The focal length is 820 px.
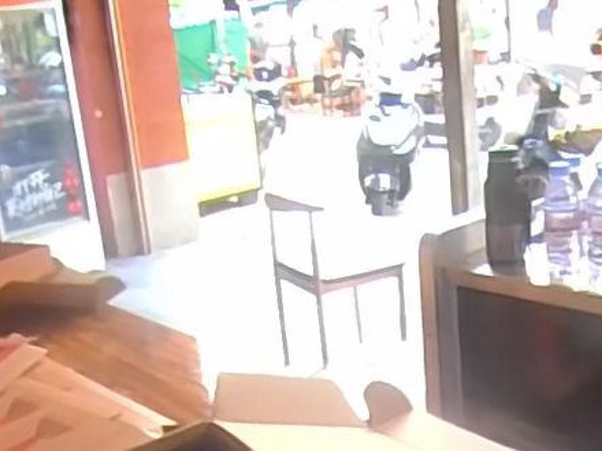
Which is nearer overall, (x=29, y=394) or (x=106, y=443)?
(x=106, y=443)

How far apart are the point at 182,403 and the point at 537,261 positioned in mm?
699

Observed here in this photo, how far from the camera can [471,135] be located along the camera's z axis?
9.549 feet

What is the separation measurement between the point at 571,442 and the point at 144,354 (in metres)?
1.045

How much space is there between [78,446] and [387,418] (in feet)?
1.419

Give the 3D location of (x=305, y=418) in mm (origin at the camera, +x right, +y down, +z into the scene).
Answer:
(7, 270, 1150)

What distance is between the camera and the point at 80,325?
181.9 cm

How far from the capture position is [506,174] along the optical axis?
152.0 centimetres

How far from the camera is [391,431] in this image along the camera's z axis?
3.815 ft

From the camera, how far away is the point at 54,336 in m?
1.753

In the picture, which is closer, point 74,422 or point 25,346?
point 74,422

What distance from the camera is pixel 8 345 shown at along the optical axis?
1.574 meters

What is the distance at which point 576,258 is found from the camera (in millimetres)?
1420

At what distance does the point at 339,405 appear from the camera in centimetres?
117.3

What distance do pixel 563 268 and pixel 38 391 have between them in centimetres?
90.2

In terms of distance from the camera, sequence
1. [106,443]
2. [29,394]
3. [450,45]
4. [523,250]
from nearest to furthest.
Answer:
[106,443]
[29,394]
[523,250]
[450,45]

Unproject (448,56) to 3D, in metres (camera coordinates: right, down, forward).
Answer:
(0.511, -0.588, 2.885)

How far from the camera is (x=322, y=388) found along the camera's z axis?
1172 mm

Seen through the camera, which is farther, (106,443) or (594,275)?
(594,275)

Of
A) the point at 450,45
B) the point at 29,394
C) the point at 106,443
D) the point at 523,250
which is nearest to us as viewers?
the point at 106,443

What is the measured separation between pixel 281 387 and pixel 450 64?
1989 millimetres

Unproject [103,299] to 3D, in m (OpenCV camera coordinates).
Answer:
(-0.454, 0.171, 1.875)

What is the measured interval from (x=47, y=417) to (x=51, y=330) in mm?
576
